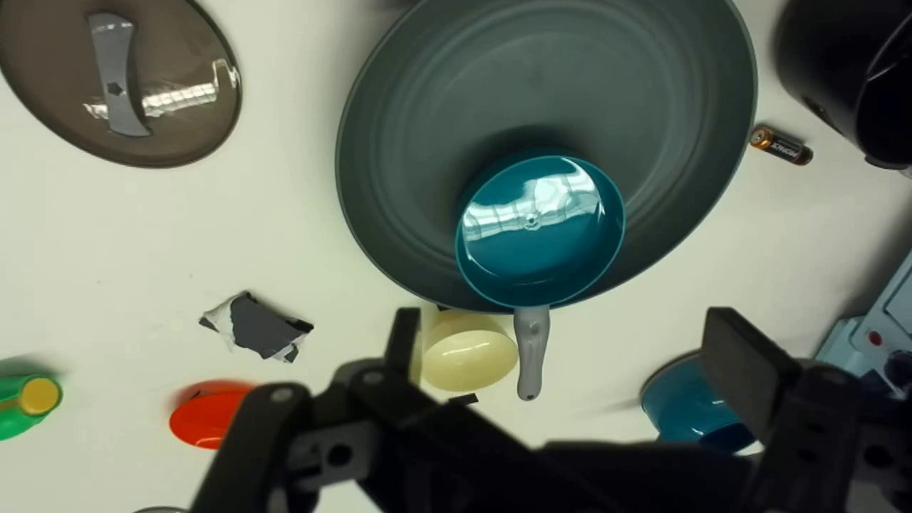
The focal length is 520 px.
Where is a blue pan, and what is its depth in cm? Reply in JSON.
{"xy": [539, 229], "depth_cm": 37.0}
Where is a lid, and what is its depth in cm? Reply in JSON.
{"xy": [118, 66], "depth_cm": 27.1}
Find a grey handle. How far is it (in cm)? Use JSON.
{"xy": [530, 318], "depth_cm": 38.5}
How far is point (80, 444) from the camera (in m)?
0.494
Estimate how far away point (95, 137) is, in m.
0.296
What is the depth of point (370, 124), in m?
0.297
